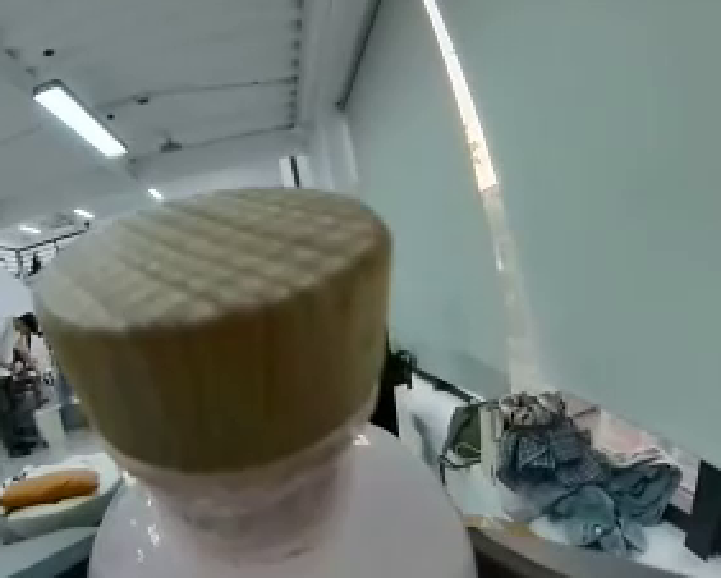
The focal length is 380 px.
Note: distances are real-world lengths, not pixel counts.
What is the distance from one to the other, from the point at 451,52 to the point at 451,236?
0.781 meters

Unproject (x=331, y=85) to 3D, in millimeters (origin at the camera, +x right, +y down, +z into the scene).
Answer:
(-185, -1582, 2891)

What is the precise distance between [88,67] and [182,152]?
1837mm

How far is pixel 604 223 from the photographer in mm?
942

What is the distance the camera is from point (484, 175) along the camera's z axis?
1464mm

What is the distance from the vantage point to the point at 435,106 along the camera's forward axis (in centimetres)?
169.3

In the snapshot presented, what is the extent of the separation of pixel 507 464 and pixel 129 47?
9.800 ft

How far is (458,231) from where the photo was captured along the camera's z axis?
175.7 cm

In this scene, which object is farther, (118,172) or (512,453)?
(118,172)

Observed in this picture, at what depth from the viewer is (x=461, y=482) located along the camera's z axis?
1.387 metres

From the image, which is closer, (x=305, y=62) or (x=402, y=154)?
(x=402, y=154)

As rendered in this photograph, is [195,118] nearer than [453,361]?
No

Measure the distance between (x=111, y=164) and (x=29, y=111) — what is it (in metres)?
1.307

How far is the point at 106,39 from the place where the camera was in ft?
6.245

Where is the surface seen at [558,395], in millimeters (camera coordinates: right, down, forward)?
(659, 328, 1208)

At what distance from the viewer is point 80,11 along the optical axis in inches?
62.72

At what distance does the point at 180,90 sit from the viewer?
278.0 cm
